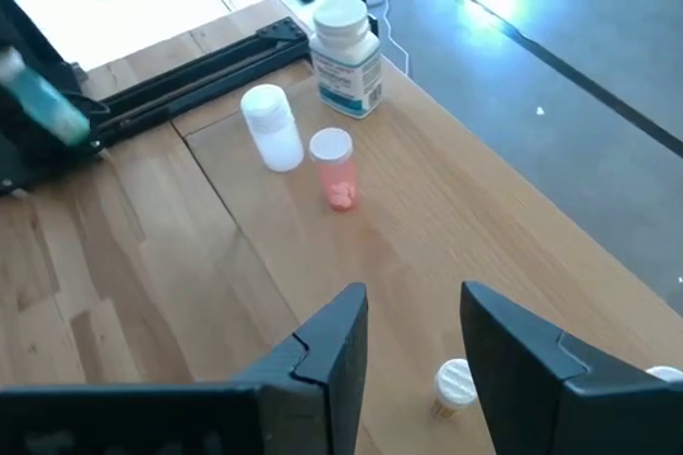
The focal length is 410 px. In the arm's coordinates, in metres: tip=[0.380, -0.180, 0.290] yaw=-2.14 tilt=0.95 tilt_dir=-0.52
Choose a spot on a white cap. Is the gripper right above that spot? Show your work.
White cap: pixel (455, 392)
Going straight down, the gripper lands at: (416, 405)
Offset right in the picture: about 0.015 m
Offset up in the picture: about -0.008 m (as if seen from straight overhead; perspective puts the point's pixel above the landing spot)
Picture right, in the arm's axes = (cos(yaw), sin(yaw)) = (cos(-2.14), sin(-2.14)) = (-0.539, -0.842)
Picture up, in the arm's axes = (-sin(yaw), cos(yaw)) = (0.842, -0.539)
Move = offset right * picture right + offset up * picture up = 0.015 * (-0.539, -0.842) + (-0.008) * (0.842, -0.539) = (-0.015, -0.008) m
Target = tip + move = (0.380, -0.180) + (-0.015, -0.008) = (0.365, -0.188) m
Distance to move = sqrt((-0.015)^2 + (-0.008)^2) = 0.017 m
Lined up (within 0.02 m)? 0.017 < 0.02, so yes
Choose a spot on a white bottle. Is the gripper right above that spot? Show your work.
White bottle: pixel (345, 51)
Going straight down, the gripper lands at: (416, 405)
Offset right in the picture: about -0.044 m
Offset up in the picture: about 0.231 m
Picture right, in the arm's axes = (cos(yaw), sin(yaw)) = (cos(-2.14), sin(-2.14)) = (-0.539, -0.842)
Picture up, in the arm's axes = (-sin(yaw), cos(yaw)) = (0.842, -0.539)
Move = offset right * picture right + offset up * picture up = -0.044 * (-0.539, -0.842) + 0.231 * (0.842, -0.539) = (0.218, -0.087) m
Target = tip + move = (0.380, -0.180) + (0.218, -0.087) = (0.598, -0.267) m
Distance to move = sqrt(0.218^2 + (-0.087)^2) = 0.235 m
Lined up (within 0.02 m)? 0.235 >= 0.02, so no
